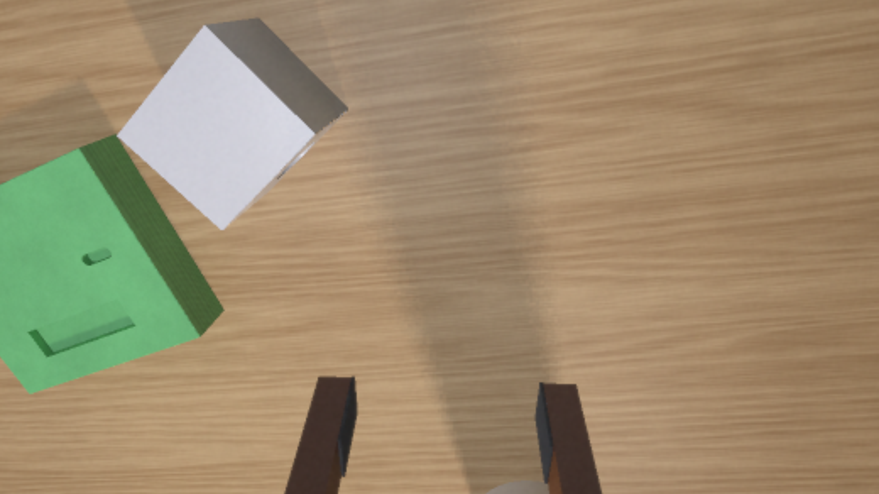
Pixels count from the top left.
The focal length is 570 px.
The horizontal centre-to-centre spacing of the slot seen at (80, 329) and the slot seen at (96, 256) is 6 cm.
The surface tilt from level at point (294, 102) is 89 deg.
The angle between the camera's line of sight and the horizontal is 63 deg.
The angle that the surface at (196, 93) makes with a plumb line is 90 deg.
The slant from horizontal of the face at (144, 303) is 0 deg.
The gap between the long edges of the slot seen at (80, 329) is 2 cm.
